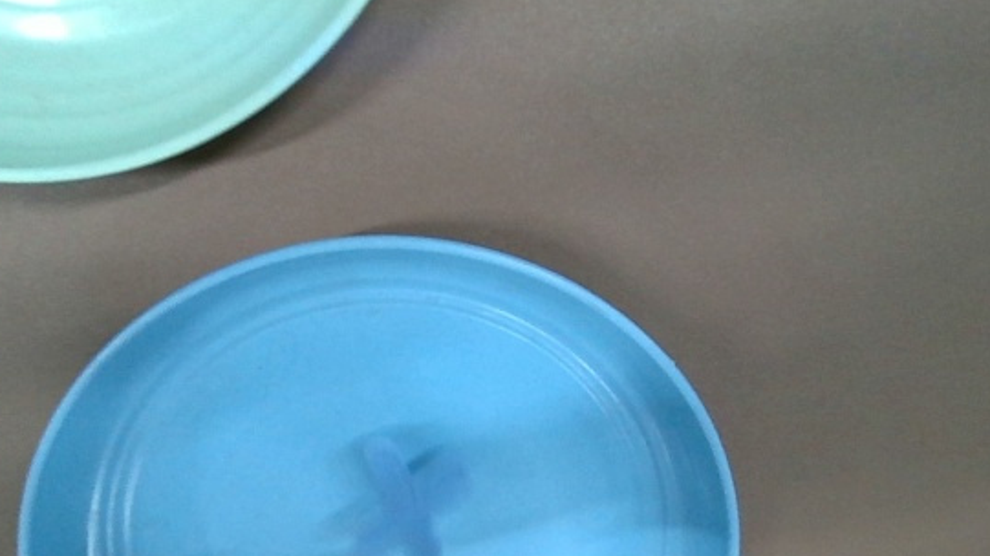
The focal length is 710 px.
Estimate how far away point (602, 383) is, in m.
0.198
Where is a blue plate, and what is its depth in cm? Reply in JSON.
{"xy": [130, 487], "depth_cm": 20.5}
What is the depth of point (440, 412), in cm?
20.7
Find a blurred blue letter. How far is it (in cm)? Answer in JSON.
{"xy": [398, 514], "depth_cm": 21.5}
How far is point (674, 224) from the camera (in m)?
0.199
